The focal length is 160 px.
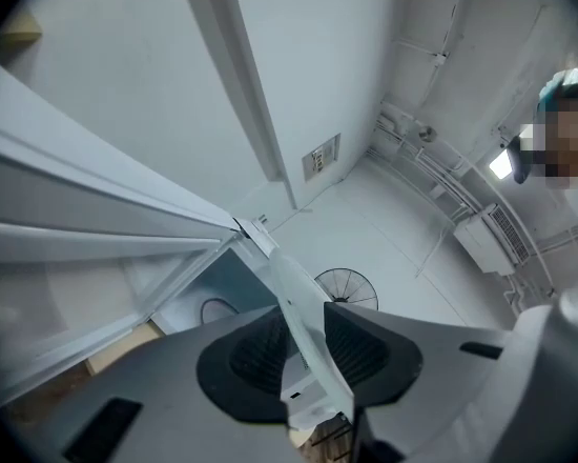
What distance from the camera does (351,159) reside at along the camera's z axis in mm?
2011

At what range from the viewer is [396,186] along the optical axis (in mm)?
2008

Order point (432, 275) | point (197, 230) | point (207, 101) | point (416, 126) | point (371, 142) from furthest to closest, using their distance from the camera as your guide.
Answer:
point (371, 142)
point (432, 275)
point (416, 126)
point (207, 101)
point (197, 230)

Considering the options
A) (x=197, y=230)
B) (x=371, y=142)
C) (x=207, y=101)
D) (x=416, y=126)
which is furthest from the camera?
(x=371, y=142)

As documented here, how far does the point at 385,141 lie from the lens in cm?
179.3

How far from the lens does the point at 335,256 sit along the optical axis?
1.892 metres

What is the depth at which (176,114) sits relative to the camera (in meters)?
0.608

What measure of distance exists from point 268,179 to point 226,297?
4.230 ft

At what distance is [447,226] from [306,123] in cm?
239.3

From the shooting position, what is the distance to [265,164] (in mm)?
1347

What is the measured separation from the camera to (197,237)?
13.2 centimetres

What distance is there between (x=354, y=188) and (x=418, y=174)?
1085 mm

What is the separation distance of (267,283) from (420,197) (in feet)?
8.709

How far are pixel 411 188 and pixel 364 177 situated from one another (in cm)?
76.9

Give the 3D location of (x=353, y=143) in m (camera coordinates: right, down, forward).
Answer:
(0.812, -1.121, 1.741)

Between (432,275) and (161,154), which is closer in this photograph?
(161,154)

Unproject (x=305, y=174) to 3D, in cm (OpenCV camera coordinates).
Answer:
(17.2, -62.4, 164.4)

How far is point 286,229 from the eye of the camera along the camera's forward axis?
2081 millimetres

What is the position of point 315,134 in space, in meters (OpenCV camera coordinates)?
(0.224, -0.853, 1.228)

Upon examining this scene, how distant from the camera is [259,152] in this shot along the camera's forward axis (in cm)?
119.5

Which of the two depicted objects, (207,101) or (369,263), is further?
(369,263)

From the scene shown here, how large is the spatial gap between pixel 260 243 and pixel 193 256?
95 mm
